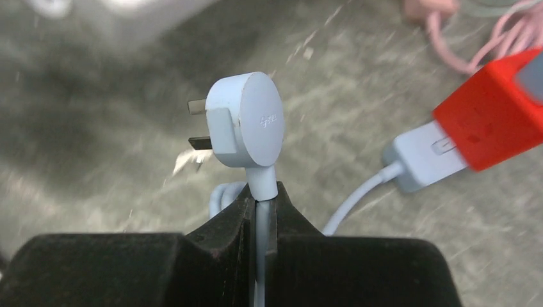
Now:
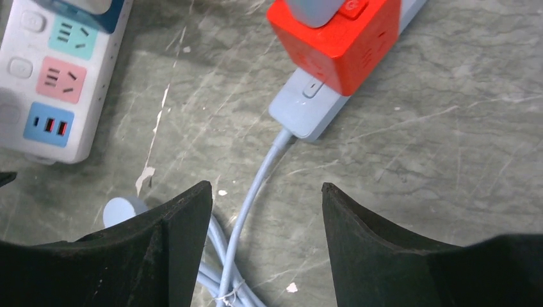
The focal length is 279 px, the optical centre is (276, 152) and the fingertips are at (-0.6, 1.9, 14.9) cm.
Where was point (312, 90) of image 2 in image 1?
[441, 148]
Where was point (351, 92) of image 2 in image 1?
[482, 171]
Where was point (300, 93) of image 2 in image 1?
[429, 145]
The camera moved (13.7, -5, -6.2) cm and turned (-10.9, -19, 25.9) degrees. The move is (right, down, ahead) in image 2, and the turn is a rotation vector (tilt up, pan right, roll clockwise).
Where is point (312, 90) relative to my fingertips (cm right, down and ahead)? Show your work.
Match in image 1: (441, 148)
Lens distortion: small
Without the rotation = (441, 148) rotated by (10.9, 19, -25.9) degrees = (573, -42)
Parallax in x = 573 − 312 = 261 px
Pixels from centre = 573 − 276 = 297 px
Depth = (focal length × move right − pixels from centre × move ahead) ÷ parallax = (279 × 13.7 − 297 × (-6.2)) ÷ 261 = (3822.3 − (-1841.4)) ÷ 261 = 5663.7 ÷ 261 = 21.7 cm
Right of the camera = (x − centre x) × depth ÷ focal length = (312 − 276) × 21.7 ÷ 279 = 2.8 cm
Down from the camera = (y − centre y) × depth ÷ focal length = (90 − 152) × 21.7 ÷ 279 = -4.8 cm
Offset = (right, down, depth) − fingertips = (2.8, -4.8, 21.7) − (-0.6, 1.9, 14.9) = (3.4, -6.7, 6.8) cm
Would closing now pinch that exact spot? no
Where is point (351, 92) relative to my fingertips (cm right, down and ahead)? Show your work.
Match in image 1: (482, 171)
Lens distortion: small
Without the rotation = (482, 171) rotated by (10.9, 19, -25.9) degrees = (660, -48)
Parallax in x = 660 − 351 = 309 px
Pixels from centre = 660 − 276 = 384 px
Depth = (focal length × move right − pixels from centre × move ahead) ÷ parallax = (279 × 13.7 − 384 × (-6.2)) ÷ 309 = (3822.3 − (-2380.8)) ÷ 309 = 6203.1 ÷ 309 = 20.1 cm
Right of the camera = (x − centre x) × depth ÷ focal length = (351 − 276) × 20.1 ÷ 279 = 5.4 cm
Down from the camera = (y − centre y) × depth ÷ focal length = (92 − 152) × 20.1 ÷ 279 = -4.3 cm
Offset = (right, down, depth) − fingertips = (5.4, -4.3, 20.1) − (-0.6, 1.9, 14.9) = (6.0, -6.2, 5.2) cm
Would closing now pinch that exact spot? no
